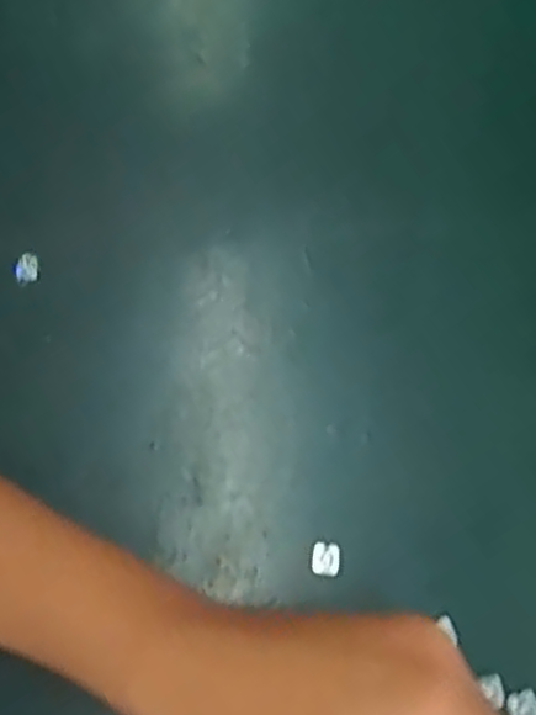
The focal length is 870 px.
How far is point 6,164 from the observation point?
378mm

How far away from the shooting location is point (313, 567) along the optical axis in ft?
1.13

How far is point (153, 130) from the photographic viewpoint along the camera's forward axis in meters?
0.39

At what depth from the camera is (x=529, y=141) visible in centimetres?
42.0

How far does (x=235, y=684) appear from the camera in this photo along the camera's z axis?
261 millimetres

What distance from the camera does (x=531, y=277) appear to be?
1.330 feet
